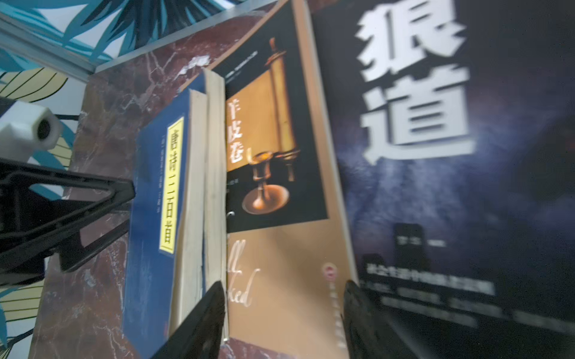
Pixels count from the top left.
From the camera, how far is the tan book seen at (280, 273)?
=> Somewhere near 4.6 inches.
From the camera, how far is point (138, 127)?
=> Somewhere near 10.3 inches.
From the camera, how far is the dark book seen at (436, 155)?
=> Somewhere near 3.9 inches.
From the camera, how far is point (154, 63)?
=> Somewhere near 10.5 inches.
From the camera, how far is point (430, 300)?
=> Somewhere near 3.6 inches.
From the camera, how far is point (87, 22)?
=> Somewhere near 11.4 inches.
